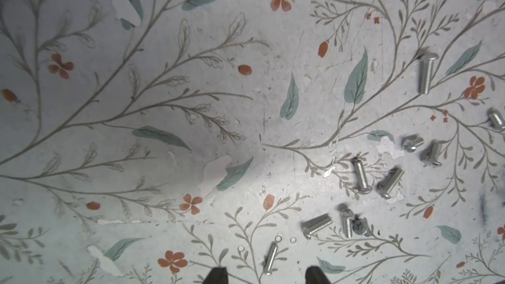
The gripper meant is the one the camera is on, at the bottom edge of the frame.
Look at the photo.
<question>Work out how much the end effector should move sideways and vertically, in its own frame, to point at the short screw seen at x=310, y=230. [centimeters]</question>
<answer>right by 3 centimeters, then down by 3 centimeters</answer>
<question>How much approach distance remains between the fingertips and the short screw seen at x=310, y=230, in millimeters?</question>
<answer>57 millimeters</answer>
